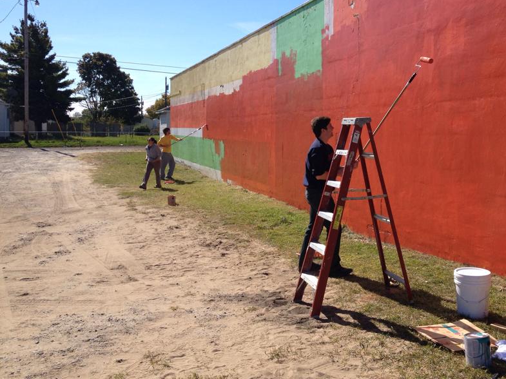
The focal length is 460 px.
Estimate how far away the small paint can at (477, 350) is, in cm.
335.9
